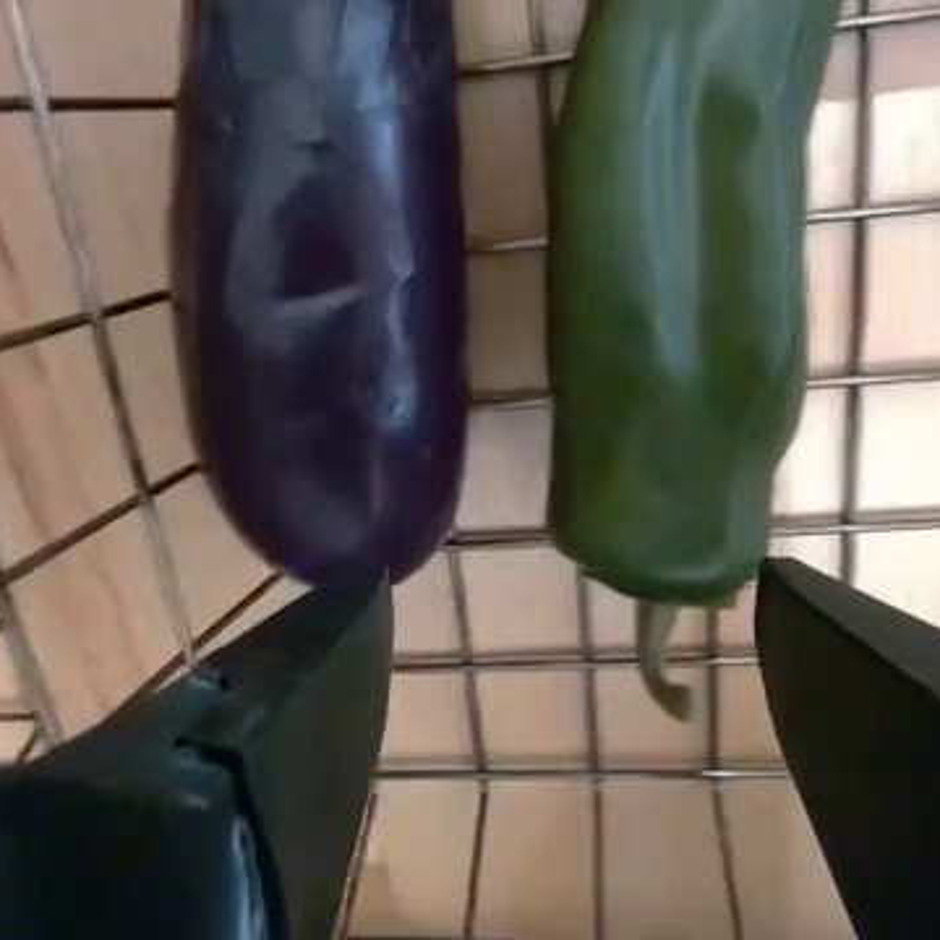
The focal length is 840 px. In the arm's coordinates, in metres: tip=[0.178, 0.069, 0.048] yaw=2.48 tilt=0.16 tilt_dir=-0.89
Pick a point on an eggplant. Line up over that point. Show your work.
Eggplant: pixel (319, 288)
Where the gripper would land: (581, 555)
Offset right in the image: about -0.037 m
Offset up in the image: about 0.039 m
Image right, in the arm's axes = (cos(yaw), sin(yaw)) = (cos(2.48), sin(2.48)) = (-0.789, 0.614)
Image up, in the arm's axes = (-sin(yaw), cos(yaw)) = (-0.614, -0.789)
Move = offset right * image right + offset up * image up = -0.037 * (-0.789, 0.614) + 0.039 * (-0.614, -0.789) = (0.005, -0.053) m
Goal = tip + move = (0.178, 0.069) + (0.005, -0.053) = (0.183, 0.016) m
Length of the move = sqrt(0.005^2 + (-0.053)^2) = 0.053 m
Lined up before moving (within 0.02 m)? 0.053 >= 0.02, so no
